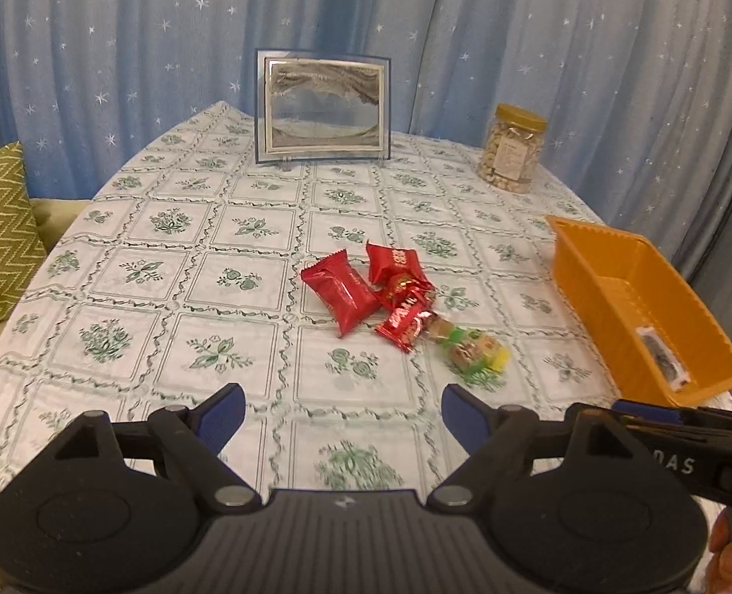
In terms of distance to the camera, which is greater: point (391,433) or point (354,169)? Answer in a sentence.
Point (354,169) is farther.
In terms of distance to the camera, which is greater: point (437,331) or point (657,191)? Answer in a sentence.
Point (657,191) is farther.
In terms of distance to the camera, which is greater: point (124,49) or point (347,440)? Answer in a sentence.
Point (124,49) is farther.
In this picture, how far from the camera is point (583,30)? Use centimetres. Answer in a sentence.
The camera is 65.1 cm from point (583,30).
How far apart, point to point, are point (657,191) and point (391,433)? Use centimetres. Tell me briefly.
About 134.5 cm.
